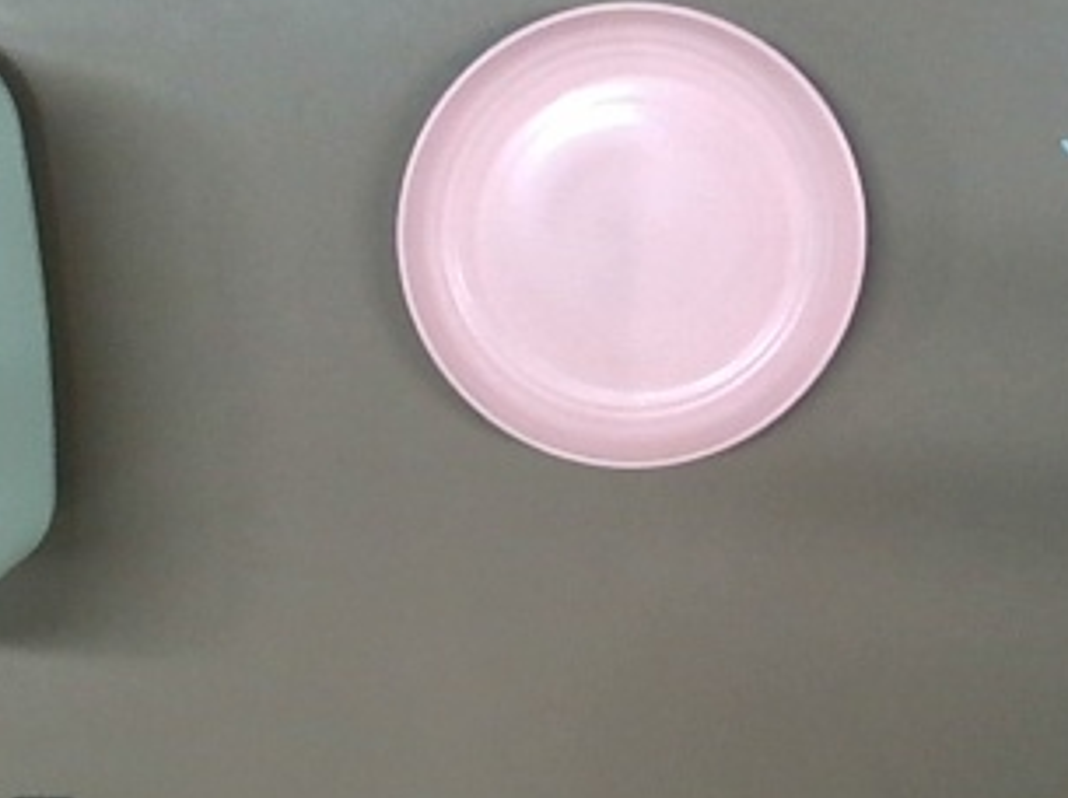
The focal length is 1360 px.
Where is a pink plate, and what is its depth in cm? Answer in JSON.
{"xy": [632, 190], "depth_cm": 59.5}
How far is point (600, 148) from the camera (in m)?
0.592
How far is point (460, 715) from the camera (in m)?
0.657
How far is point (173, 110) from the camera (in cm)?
60.2
